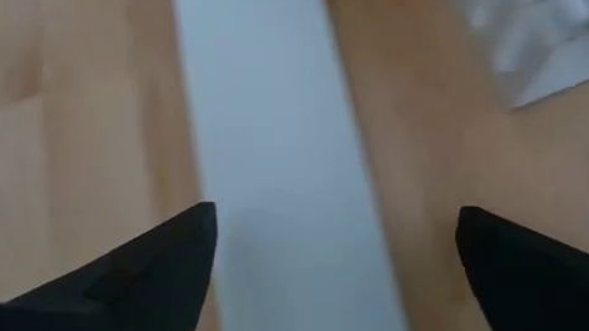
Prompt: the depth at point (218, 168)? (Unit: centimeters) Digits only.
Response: 13.7

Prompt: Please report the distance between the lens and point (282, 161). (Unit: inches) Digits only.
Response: 5.2

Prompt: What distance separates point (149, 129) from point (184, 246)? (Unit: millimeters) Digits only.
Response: 74

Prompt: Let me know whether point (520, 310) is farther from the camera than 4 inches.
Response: No

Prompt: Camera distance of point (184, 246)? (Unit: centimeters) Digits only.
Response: 8.7

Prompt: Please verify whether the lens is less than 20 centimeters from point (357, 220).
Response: Yes

